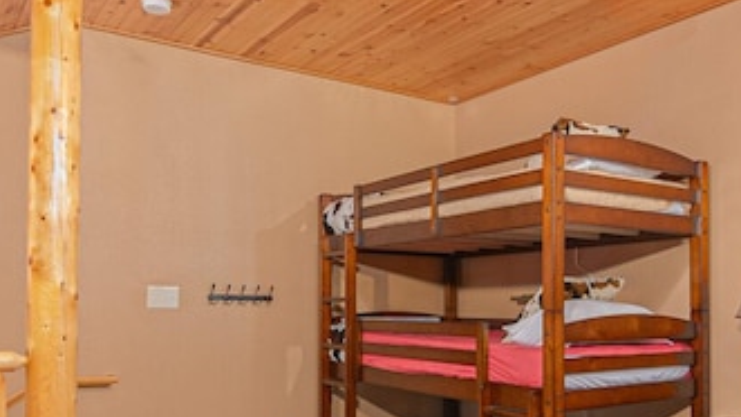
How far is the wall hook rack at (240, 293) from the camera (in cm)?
396.7
